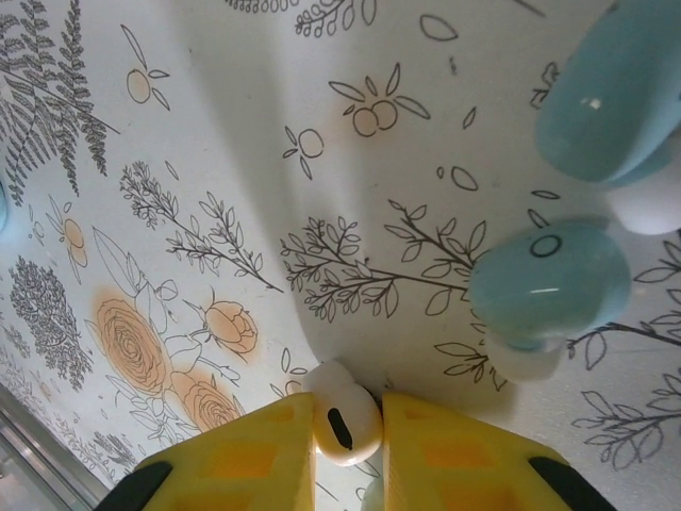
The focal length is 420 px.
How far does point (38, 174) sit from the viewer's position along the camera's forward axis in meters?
0.14

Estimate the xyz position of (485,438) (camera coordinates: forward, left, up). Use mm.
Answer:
(70, -24, -31)

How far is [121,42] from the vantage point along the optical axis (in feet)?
0.33

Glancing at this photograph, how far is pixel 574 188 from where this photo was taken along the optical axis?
6.1 centimetres

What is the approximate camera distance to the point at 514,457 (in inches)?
2.47

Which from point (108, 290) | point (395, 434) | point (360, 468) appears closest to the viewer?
point (395, 434)

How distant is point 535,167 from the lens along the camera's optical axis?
0.06 m

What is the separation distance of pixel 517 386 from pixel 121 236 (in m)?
0.12

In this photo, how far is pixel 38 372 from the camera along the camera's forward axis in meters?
0.20

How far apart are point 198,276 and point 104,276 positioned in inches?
1.92

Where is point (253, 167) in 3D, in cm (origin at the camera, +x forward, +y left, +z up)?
(9.1, 2.0, 1.9)

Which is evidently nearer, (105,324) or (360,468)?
(360,468)

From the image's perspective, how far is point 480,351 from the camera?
7.8 centimetres

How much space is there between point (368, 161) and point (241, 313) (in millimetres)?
56

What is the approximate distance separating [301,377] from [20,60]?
4.96 inches

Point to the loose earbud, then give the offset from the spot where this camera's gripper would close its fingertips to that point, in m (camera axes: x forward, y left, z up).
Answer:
(341, 428), offset (-0.008, 0.002, 0.000)

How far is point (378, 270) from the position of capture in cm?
8.4

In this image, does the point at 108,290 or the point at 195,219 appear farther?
the point at 108,290
